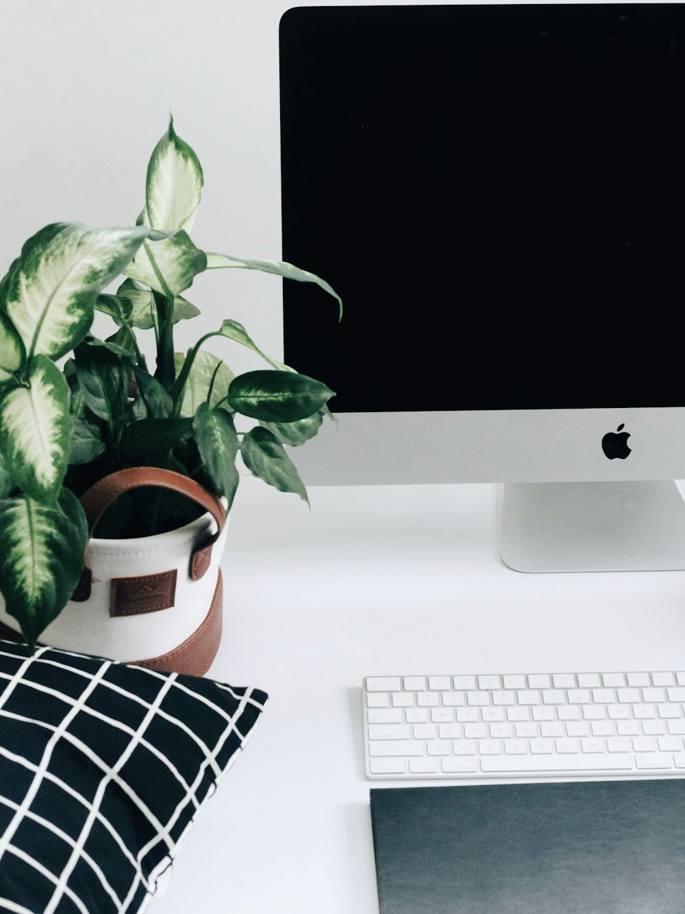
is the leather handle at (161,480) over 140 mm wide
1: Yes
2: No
2
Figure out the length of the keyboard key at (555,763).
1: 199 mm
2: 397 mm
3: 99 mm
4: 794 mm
3
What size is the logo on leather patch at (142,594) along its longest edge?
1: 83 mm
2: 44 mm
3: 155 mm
2
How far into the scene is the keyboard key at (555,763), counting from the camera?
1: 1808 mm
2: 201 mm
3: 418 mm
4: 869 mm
4
